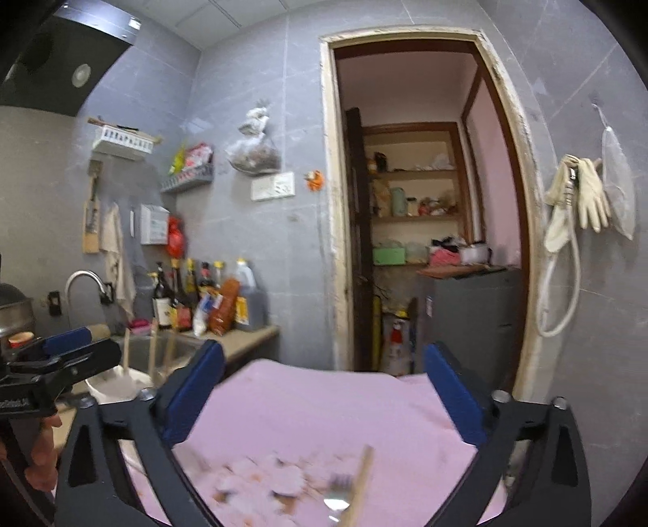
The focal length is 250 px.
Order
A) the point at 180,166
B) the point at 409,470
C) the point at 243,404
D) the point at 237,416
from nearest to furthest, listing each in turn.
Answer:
the point at 409,470 → the point at 237,416 → the point at 243,404 → the point at 180,166

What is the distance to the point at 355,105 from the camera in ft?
6.234

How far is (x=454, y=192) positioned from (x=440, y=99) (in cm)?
87.6

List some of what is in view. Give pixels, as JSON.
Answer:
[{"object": "blurred chopstick", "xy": [359, 487]}, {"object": "holder", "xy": [118, 385]}]

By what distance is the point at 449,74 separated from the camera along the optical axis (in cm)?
128.2

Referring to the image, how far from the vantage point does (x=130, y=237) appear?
77.8cm

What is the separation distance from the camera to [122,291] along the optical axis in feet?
2.239

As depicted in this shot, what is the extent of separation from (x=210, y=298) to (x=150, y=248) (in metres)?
0.393

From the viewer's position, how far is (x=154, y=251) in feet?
2.951

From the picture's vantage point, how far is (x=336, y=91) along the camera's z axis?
0.789 meters

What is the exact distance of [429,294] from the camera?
45.19 inches

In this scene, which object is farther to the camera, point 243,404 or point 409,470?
point 243,404

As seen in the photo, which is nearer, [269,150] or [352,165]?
[269,150]

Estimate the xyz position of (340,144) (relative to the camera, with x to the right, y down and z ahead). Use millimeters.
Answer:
(67, -446, 801)

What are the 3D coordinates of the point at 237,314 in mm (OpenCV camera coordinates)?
(-291, 153, 822)

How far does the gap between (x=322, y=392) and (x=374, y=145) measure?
7.076 ft

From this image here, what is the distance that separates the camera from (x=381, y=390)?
403 mm

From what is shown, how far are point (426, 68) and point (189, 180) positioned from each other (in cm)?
182.6
